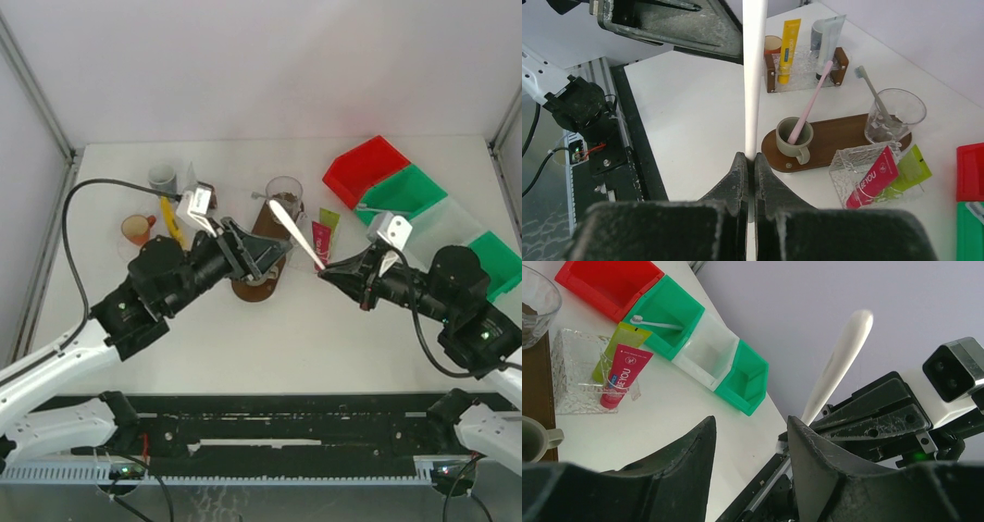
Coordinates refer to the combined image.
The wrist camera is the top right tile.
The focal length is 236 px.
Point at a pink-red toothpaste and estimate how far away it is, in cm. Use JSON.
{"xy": [873, 177], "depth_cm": 33.4}
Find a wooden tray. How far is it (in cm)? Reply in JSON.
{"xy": [843, 136], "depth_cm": 47.6}
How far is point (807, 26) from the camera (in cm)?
76.2
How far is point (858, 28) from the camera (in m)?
0.74
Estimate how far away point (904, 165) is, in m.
0.33
